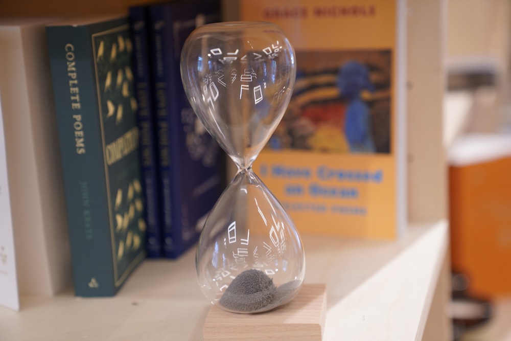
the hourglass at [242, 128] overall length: 18 centimeters
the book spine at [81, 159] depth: 64 centimeters
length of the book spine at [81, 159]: 19 centimeters
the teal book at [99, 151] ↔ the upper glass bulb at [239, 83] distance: 13 centimeters
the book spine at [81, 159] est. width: 3 centimeters
